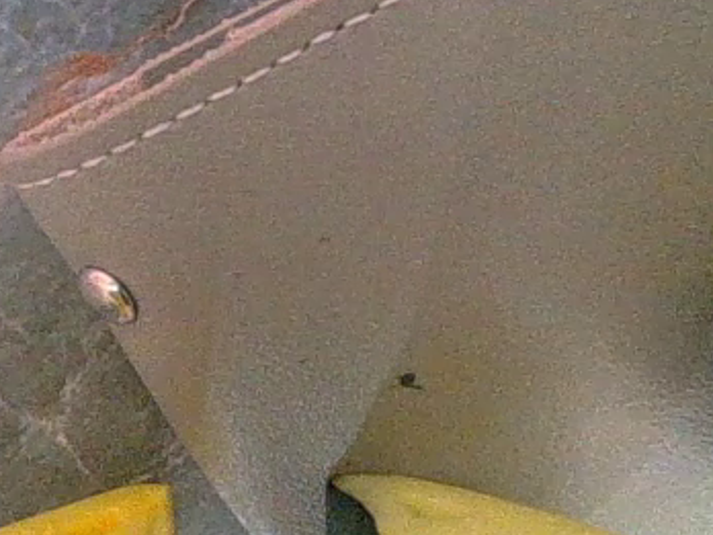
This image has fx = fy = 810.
- At what distance from the camera does the surface at [181, 435] appear (m)? Answer in JSON.
- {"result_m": 0.08}
- What is the distance between the camera and the surface at [314, 226] (m)? Answer in JSON.
- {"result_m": 0.07}
- Estimate the true distance between the surface at [21, 355] and the surface at [482, 144]. (Unit: m) Answer in JSON.
- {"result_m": 0.05}
- How much distance separates the camera from the surface at [21, 355] (m)? Answer in JSON.
- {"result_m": 0.08}
- How far is the surface at [93, 33] from me, looking through this camera (m)? Answer in JSON.
- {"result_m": 0.07}
